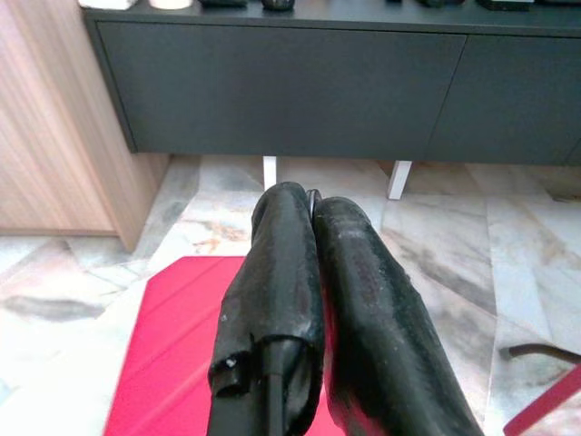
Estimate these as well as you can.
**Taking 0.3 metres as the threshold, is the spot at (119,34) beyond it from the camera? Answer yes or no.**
Yes

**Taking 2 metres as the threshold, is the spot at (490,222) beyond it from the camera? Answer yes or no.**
No

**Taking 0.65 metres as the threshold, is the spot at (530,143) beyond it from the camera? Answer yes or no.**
Yes

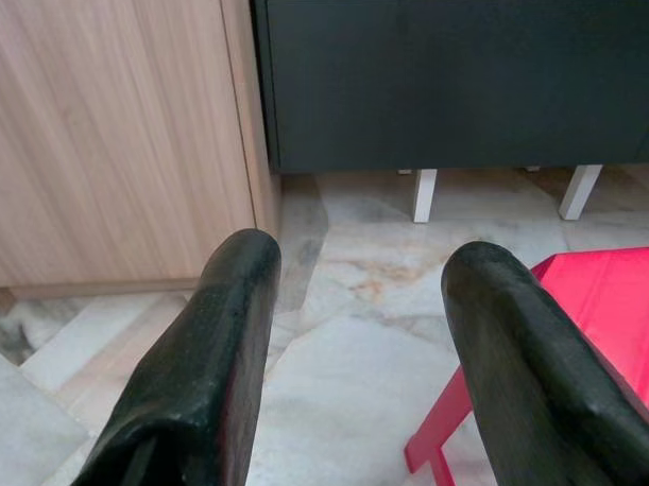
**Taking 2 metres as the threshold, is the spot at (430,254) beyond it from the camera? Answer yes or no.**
No

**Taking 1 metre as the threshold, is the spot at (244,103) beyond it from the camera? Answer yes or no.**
No

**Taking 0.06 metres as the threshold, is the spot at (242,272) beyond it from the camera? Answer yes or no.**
Yes

